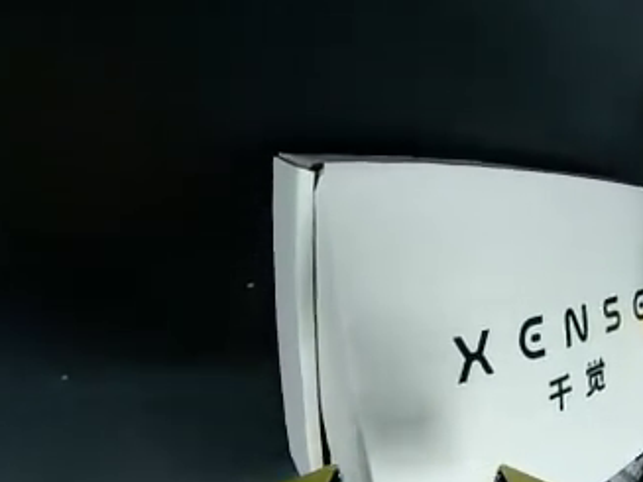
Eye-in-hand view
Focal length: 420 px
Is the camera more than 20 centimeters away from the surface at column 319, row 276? no
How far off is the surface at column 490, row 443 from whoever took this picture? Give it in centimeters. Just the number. 11.2
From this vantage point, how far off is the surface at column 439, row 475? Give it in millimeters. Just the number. 105
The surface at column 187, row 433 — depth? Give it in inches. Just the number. 6.6
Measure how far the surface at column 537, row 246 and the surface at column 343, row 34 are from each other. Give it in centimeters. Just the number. 10.4
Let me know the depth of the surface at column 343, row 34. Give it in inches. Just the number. 5.5
